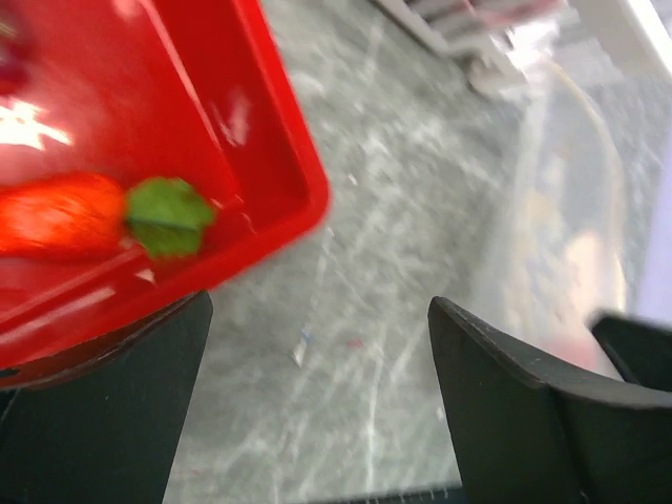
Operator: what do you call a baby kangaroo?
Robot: a joey
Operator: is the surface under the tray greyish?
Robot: yes, it's grey
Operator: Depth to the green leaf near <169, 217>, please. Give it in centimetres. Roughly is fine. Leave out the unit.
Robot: 21
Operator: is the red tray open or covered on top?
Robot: open
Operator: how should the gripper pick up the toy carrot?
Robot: gently, around its middle
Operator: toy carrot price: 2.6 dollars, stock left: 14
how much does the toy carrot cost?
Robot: the toy carrot costs 2.6 dollars.
